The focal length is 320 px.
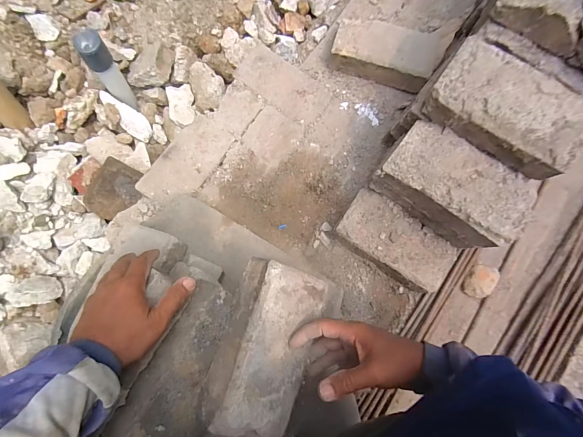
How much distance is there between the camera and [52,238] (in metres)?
0.676

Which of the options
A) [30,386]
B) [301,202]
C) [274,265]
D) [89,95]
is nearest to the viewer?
[30,386]

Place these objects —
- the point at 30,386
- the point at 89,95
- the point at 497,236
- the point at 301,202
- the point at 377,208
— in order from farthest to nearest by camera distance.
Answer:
the point at 89,95 → the point at 301,202 → the point at 377,208 → the point at 497,236 → the point at 30,386

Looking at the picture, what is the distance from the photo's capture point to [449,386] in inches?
10.28

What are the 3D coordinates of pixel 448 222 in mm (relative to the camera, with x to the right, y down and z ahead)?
(251, 7, 539)

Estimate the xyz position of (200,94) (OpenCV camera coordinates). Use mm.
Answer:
(-225, -305, 795)

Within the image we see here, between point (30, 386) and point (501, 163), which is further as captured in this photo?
point (501, 163)

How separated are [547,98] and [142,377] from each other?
2.087ft

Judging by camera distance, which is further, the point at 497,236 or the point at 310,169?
the point at 310,169

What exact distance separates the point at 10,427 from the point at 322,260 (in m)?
0.503

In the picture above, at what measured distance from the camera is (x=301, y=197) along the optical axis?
2.187ft

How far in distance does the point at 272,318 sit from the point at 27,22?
96.9cm

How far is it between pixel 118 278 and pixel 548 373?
728 millimetres

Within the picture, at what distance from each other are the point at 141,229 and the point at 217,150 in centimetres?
25.0

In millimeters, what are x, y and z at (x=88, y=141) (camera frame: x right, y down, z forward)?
(-490, -186, 756)

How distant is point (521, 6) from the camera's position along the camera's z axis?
1.503 ft

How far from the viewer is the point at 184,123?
2.532 feet

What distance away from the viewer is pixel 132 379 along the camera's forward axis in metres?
0.359

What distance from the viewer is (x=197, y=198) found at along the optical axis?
64.3cm

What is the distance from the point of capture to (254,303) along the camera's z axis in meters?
0.382

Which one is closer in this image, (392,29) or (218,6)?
(392,29)

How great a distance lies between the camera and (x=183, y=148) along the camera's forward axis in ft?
2.172

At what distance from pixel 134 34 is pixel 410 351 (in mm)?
935
